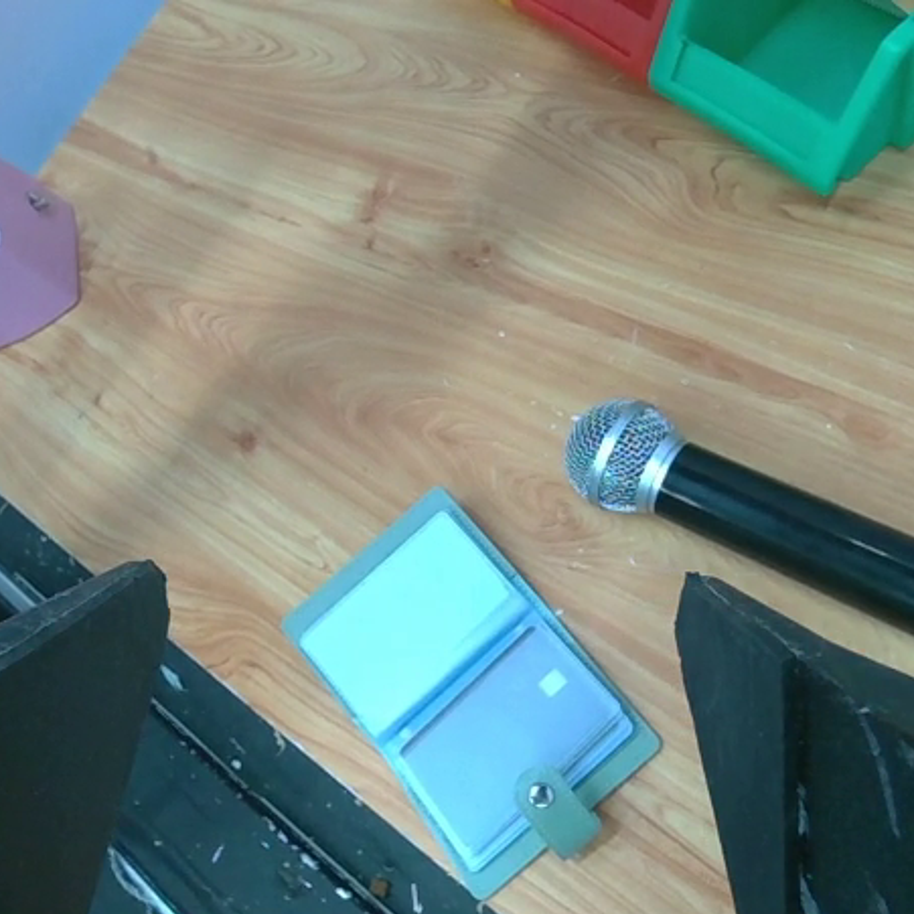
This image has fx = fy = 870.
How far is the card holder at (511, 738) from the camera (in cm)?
39.2
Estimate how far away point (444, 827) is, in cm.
37.8
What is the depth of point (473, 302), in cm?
48.5
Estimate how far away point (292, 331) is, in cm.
52.7
